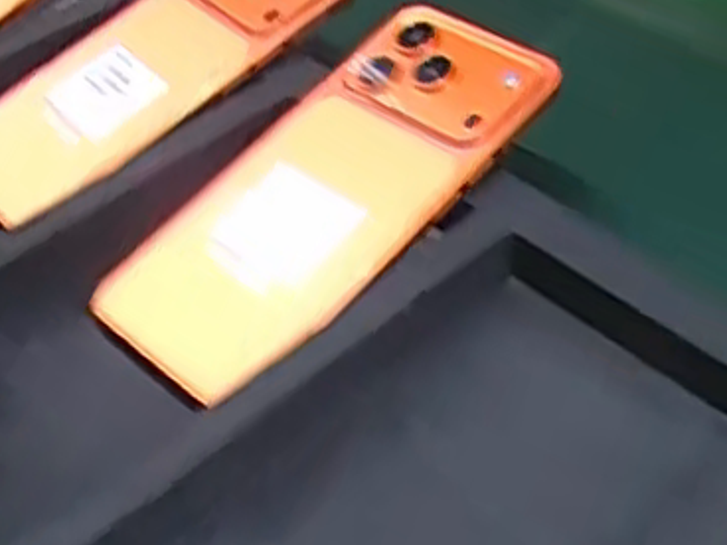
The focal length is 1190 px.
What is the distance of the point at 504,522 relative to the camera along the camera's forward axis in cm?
33.3

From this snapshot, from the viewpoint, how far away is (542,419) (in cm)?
34.8

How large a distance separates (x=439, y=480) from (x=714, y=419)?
0.080 m

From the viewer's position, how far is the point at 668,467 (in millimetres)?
330

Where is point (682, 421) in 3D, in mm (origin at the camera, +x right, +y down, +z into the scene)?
(90, 42, 336)

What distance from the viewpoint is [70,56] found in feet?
1.542

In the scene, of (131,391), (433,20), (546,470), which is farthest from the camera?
(433,20)

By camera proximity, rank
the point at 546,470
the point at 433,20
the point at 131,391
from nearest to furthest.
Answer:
the point at 546,470
the point at 131,391
the point at 433,20

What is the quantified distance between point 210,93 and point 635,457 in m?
0.212

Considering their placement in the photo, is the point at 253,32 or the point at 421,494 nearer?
the point at 421,494

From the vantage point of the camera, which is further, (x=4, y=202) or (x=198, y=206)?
(x=4, y=202)

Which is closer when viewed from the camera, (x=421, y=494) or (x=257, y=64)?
(x=421, y=494)

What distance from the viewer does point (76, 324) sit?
0.401m

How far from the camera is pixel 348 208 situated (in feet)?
1.278

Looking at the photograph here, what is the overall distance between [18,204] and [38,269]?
3.6 cm

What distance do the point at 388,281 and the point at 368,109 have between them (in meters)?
0.066

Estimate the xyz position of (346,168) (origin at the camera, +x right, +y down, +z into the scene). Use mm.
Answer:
(-6, -35, 397)

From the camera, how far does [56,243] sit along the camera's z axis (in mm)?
424

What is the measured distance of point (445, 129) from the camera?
1.295ft

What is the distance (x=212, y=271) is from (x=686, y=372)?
15.1cm

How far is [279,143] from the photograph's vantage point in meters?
0.409

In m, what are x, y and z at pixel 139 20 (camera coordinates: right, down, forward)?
(-0.088, -0.099, 0.467)

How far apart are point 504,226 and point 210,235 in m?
0.096
